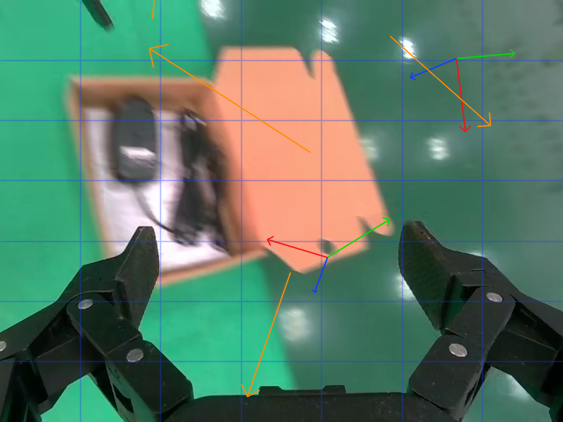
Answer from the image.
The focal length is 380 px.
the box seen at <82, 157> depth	44.0 cm
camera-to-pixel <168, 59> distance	56.7 cm
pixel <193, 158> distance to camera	52.9 cm
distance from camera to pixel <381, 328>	66.5 cm
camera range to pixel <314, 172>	56.1 cm
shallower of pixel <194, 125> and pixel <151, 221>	pixel <151, 221>
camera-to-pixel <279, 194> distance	51.0 cm
